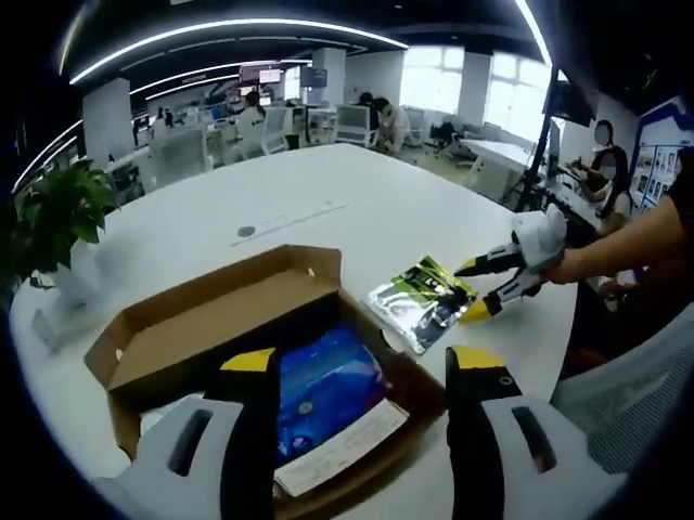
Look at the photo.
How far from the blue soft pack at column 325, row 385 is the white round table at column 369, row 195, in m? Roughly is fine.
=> 0.51 m
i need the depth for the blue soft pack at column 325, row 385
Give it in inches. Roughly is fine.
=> 7 in
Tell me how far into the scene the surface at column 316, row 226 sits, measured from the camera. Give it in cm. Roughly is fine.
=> 47 cm
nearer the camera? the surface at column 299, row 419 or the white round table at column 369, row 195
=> the surface at column 299, row 419
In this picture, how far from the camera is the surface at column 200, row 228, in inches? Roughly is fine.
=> 18 in
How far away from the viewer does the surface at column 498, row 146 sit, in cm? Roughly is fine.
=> 202 cm
